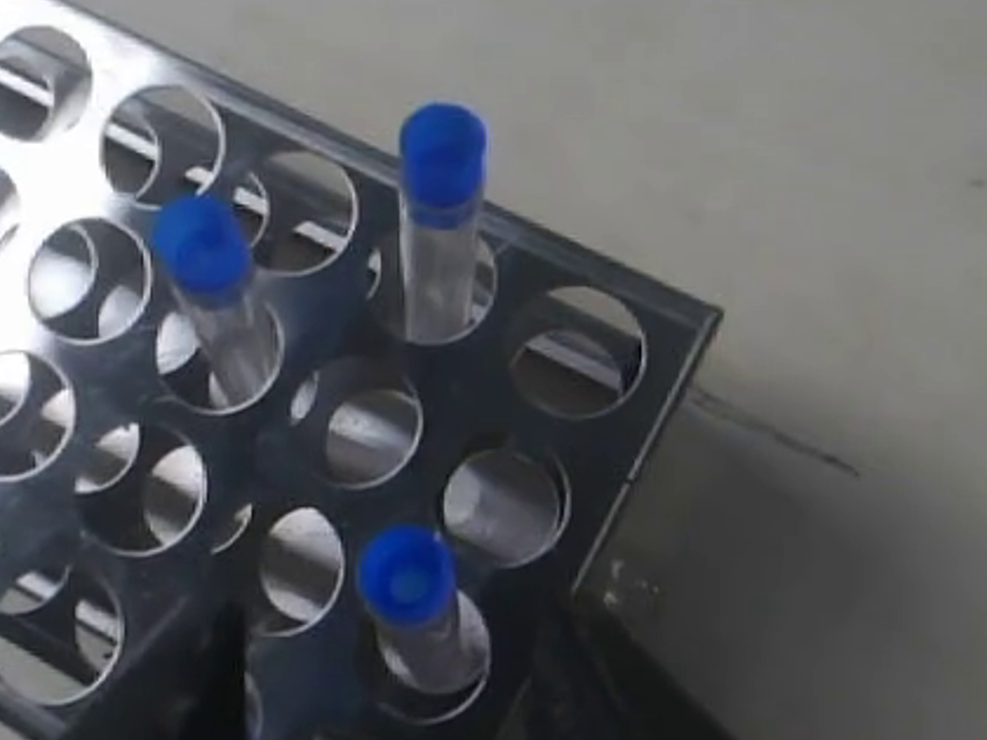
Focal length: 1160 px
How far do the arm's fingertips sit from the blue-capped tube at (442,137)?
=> 7 centimeters
